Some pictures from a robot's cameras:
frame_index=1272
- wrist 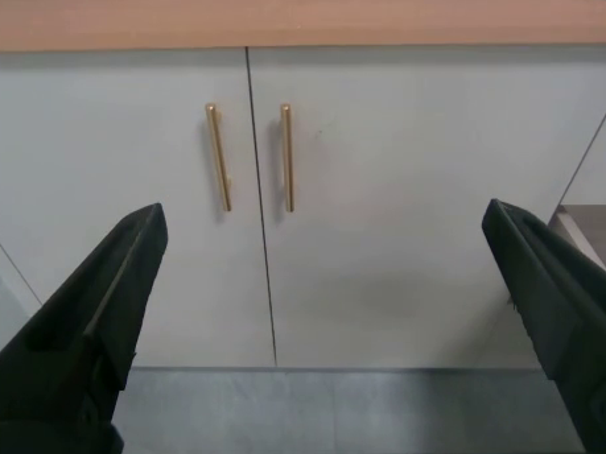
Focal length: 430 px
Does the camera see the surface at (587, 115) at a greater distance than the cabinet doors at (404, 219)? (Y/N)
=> N
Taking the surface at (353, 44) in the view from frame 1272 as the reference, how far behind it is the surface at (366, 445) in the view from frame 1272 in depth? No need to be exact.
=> Approx. 47 cm
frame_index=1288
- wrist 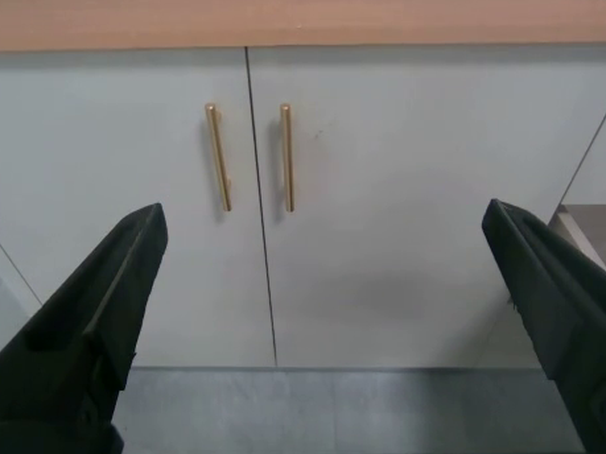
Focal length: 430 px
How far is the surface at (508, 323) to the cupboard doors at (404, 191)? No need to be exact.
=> Approx. 40 cm
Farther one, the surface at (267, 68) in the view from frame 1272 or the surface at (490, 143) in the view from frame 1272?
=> The surface at (490, 143) in the view from frame 1272
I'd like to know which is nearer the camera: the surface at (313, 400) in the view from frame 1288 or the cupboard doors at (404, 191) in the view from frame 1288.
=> The cupboard doors at (404, 191) in the view from frame 1288
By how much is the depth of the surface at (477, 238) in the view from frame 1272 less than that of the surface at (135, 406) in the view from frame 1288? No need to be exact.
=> 29 cm
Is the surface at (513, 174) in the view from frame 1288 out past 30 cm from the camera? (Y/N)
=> Y
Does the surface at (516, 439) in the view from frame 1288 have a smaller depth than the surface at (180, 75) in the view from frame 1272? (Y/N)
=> N
